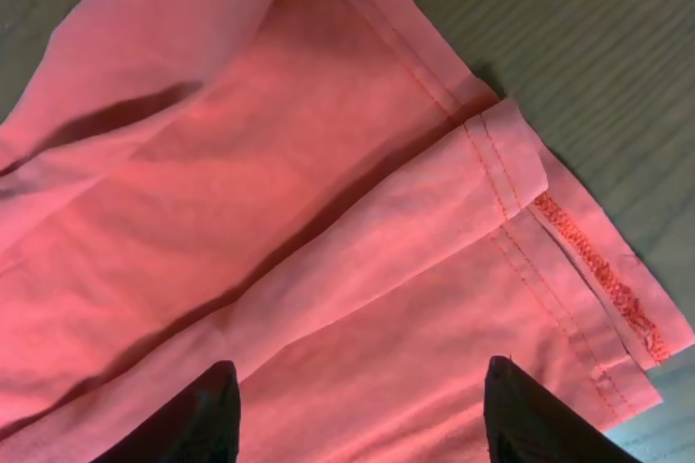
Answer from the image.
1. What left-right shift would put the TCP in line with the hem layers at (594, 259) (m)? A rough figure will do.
Right by 0.10 m.
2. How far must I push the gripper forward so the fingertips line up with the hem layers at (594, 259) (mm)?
101 mm.
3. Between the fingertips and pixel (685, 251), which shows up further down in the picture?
The fingertips.
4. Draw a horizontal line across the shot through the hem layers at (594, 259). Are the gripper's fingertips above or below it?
Below.
